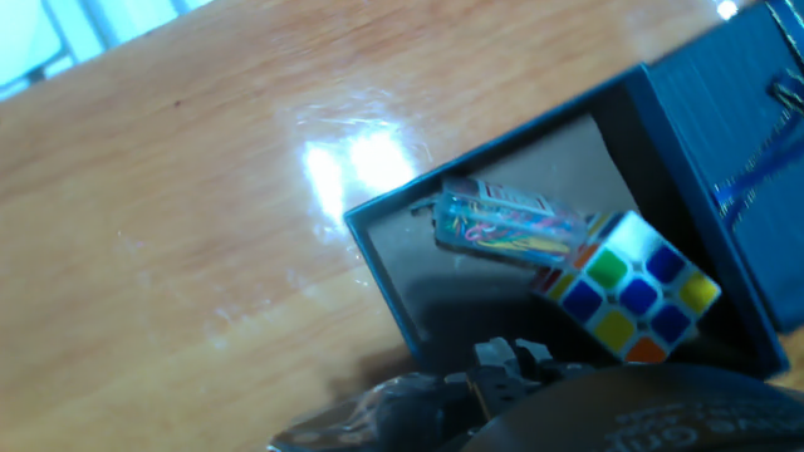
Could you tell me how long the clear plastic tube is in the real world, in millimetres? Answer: 73 millimetres
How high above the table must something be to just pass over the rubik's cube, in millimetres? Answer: 59 millimetres
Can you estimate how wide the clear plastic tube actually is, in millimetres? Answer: 34 millimetres
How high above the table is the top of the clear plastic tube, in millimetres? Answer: 53 millimetres
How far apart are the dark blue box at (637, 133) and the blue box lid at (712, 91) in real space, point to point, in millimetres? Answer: 51 millimetres
